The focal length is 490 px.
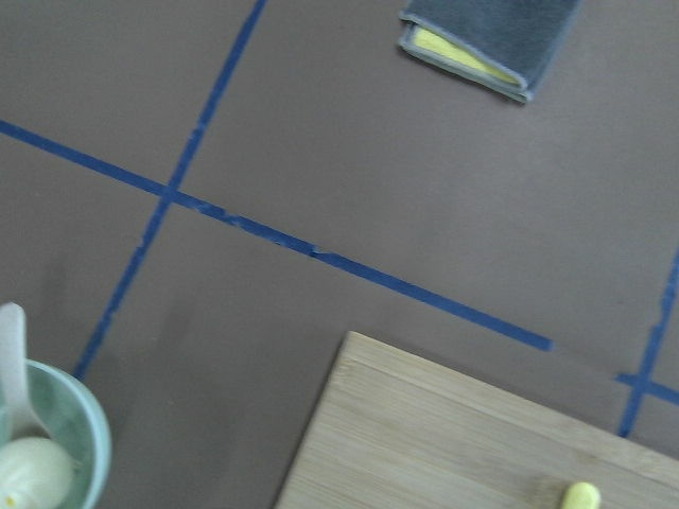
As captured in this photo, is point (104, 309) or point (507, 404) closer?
point (507, 404)

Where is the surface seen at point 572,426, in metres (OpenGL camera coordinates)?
(0.166, -0.124, -0.350)

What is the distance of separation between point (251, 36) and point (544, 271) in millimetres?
310

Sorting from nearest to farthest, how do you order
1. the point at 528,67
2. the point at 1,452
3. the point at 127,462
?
the point at 1,452, the point at 127,462, the point at 528,67

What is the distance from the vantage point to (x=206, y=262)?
0.387 metres

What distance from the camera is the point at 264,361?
0.374 m

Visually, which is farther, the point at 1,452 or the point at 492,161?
the point at 492,161

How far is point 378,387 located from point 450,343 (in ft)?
0.217

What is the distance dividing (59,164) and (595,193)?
434 mm

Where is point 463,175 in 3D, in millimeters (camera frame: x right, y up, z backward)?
(99, 63, -396)

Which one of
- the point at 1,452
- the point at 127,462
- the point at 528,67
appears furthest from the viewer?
the point at 528,67

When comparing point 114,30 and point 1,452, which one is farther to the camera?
point 114,30

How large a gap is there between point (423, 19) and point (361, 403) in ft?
1.018

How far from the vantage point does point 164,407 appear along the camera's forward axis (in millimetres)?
369

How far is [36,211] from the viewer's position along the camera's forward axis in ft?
1.293

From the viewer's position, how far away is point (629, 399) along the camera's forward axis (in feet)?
1.203

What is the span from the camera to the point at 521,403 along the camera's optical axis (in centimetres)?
35.3

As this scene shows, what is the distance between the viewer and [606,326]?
37.6 cm

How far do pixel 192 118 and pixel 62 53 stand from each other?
0.423ft

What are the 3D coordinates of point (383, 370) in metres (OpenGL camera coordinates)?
(0.031, -0.086, -0.358)

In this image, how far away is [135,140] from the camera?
1.322 ft

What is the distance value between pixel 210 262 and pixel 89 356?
0.379ft

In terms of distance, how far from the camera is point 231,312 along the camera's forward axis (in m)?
0.380
